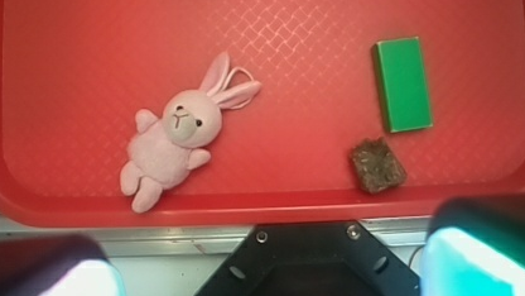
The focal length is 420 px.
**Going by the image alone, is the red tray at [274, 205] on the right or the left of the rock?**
Left

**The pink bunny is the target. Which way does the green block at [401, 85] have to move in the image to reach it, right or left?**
Left

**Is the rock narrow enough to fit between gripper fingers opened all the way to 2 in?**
Yep

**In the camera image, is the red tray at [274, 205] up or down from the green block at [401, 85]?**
Down

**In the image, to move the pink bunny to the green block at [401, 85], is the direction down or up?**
Up

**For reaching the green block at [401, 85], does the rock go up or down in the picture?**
Up

